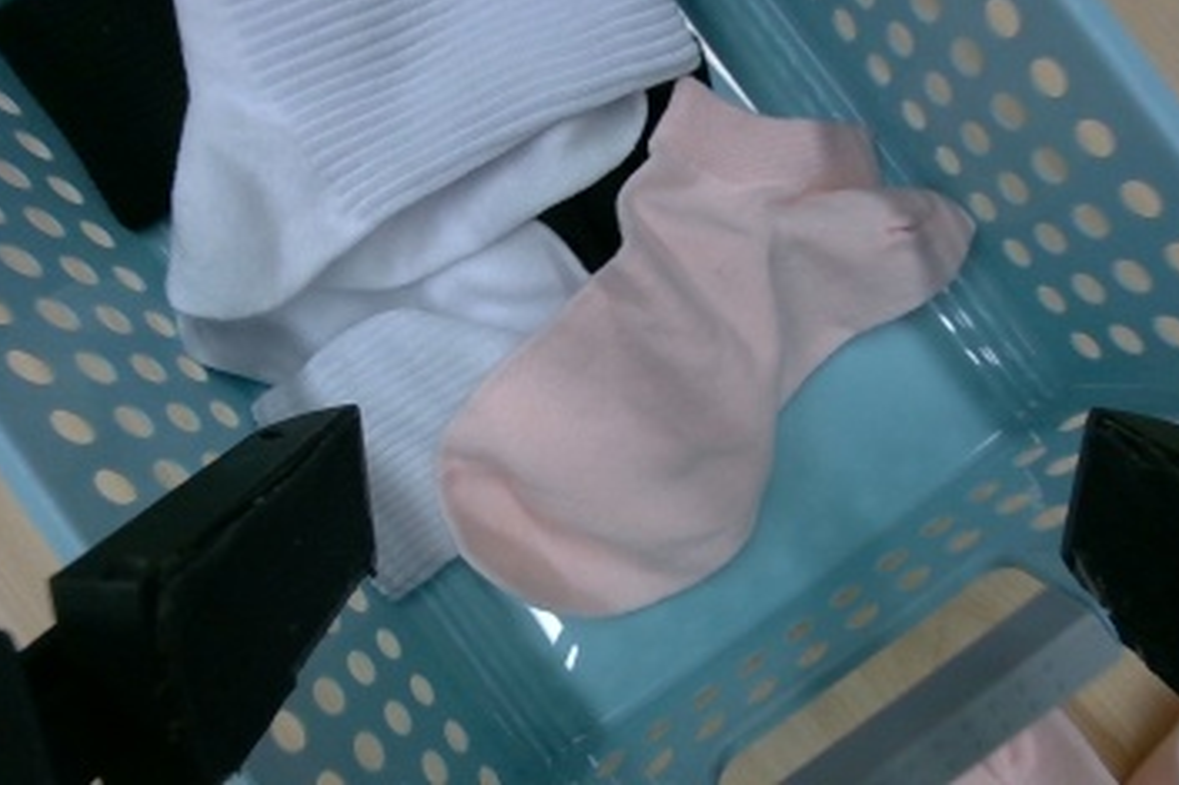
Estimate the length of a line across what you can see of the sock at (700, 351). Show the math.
Real size: about 15.3 cm
Edges: (533, 602), (850, 127)
Size in pixels = sqrt((850 - 533)^2 + (602 - 127)^2) = 571 px
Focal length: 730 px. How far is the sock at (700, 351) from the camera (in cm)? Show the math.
Distance = focal length * real size / size in pixels = 730 * 15.3 / 571 = 19.6 cm
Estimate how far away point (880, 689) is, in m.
0.209
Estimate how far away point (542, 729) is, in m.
0.209
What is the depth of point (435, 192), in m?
0.187
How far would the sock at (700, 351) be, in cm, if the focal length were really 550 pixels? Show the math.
Distance = focal length * real size / size in pixels = 550 * 15.3 / 571 = 14.7 cm
